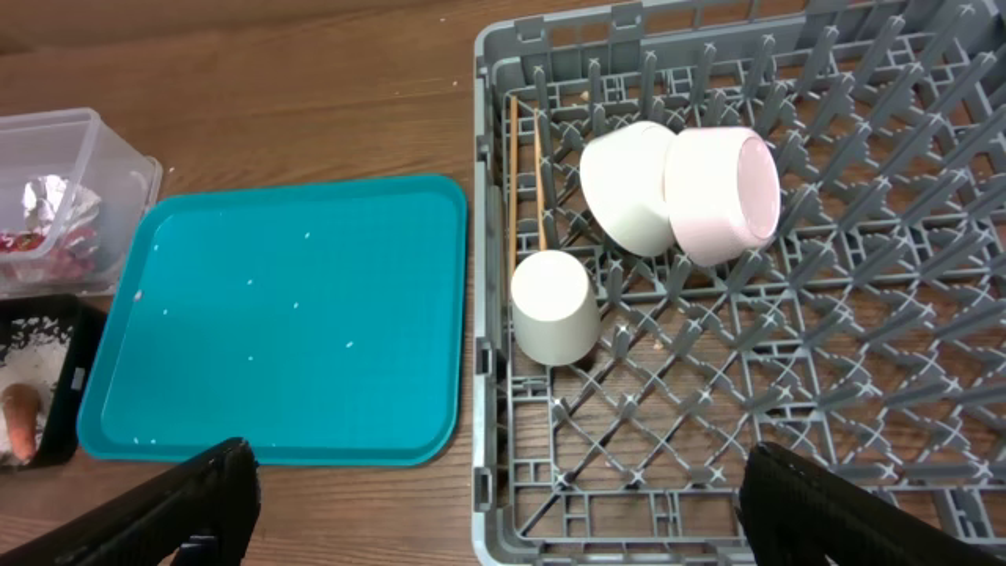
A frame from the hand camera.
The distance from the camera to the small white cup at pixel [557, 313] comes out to 36.1 cm.
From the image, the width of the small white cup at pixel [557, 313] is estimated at 6.0 cm.
